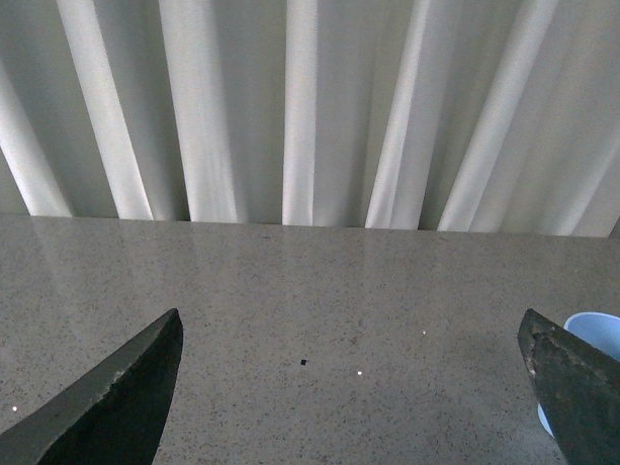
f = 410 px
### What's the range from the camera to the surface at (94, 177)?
66.4 cm

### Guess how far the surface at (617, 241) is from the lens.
66.3 cm

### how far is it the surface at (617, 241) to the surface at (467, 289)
33.1 cm

